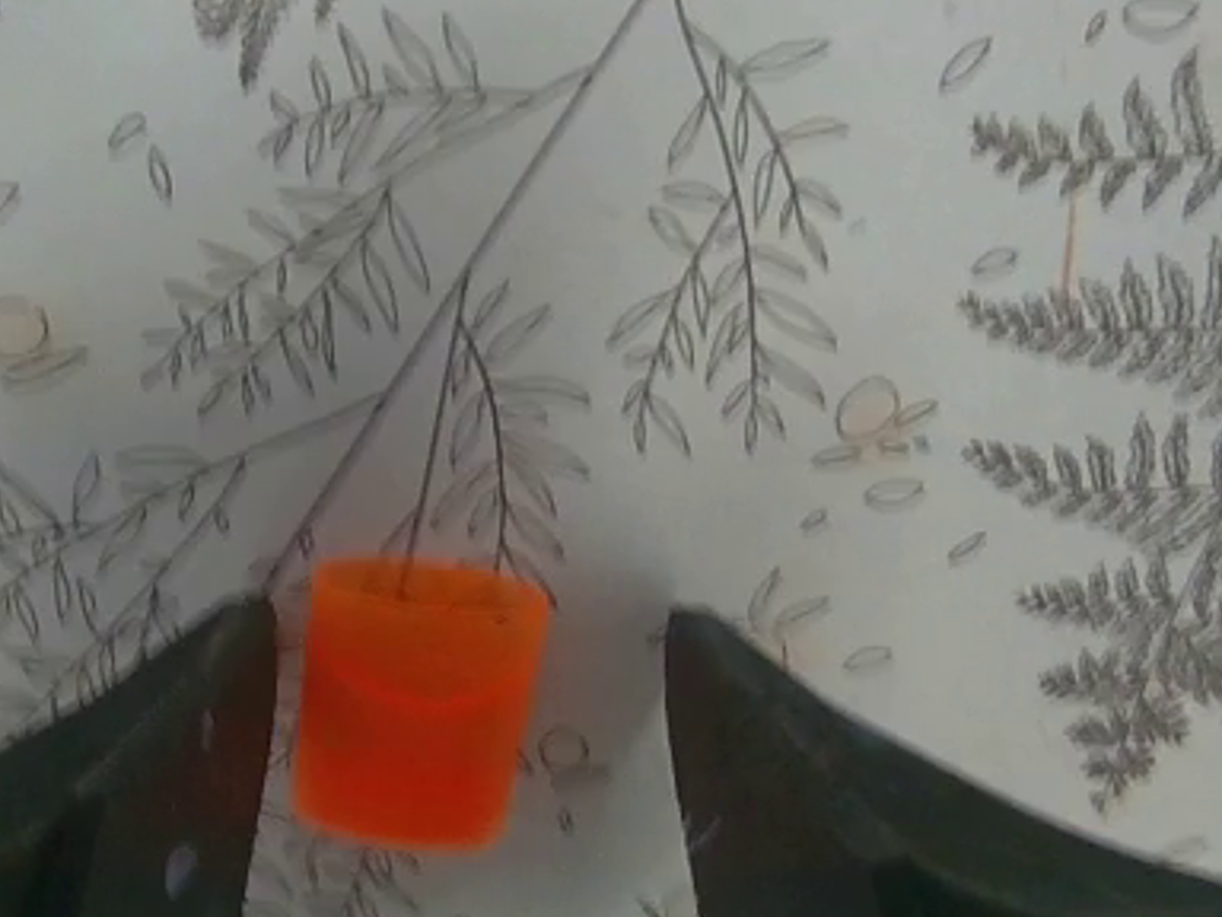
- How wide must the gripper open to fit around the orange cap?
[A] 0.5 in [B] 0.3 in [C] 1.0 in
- [C] 1.0 in
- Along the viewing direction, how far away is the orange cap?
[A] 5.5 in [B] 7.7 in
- [A] 5.5 in
